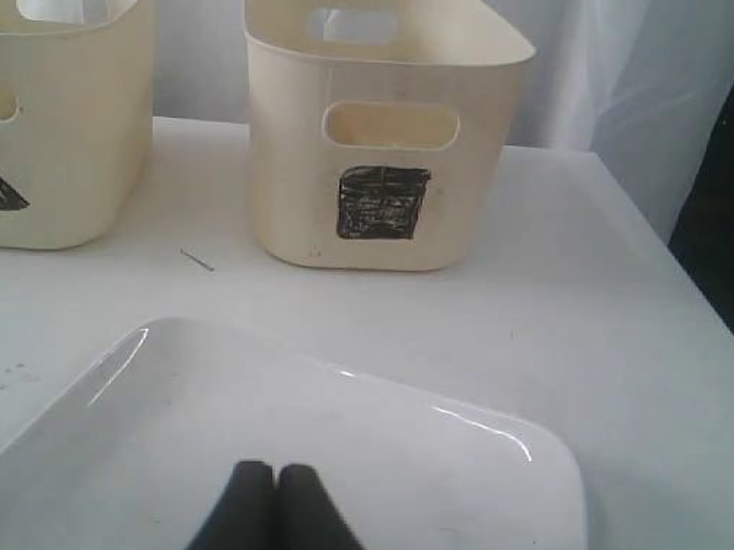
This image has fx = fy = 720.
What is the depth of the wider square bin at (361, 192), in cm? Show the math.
Real size ≈ 15.6 cm
Edge pixels: (252, 135), (506, 135)
Apparent size = 506 − 252 = 254 px
Distance = focal length × real size / apparent size = 720 × 15.6 / 254 = 44.2 cm
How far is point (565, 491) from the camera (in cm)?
34.7
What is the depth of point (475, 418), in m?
0.390
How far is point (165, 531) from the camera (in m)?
0.319
